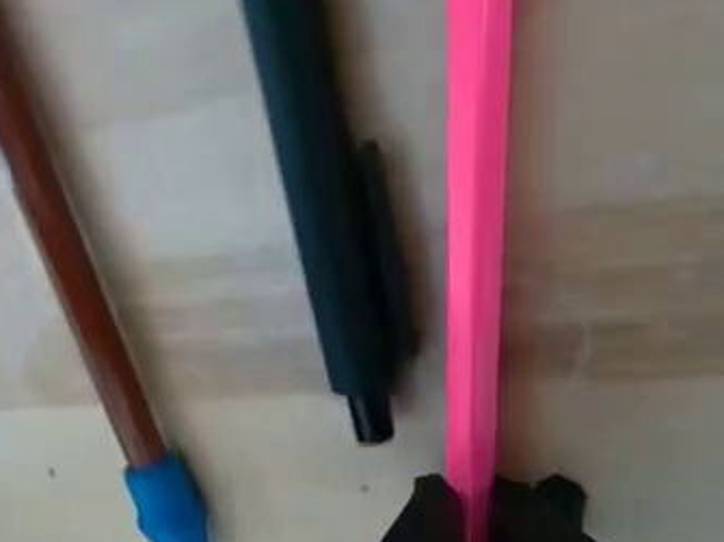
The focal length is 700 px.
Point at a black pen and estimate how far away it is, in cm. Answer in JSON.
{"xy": [323, 197], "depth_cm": 8.5}
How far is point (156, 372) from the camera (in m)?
0.12
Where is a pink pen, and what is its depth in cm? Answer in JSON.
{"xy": [476, 221], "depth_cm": 7.9}
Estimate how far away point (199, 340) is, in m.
0.11
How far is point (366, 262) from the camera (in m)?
0.09
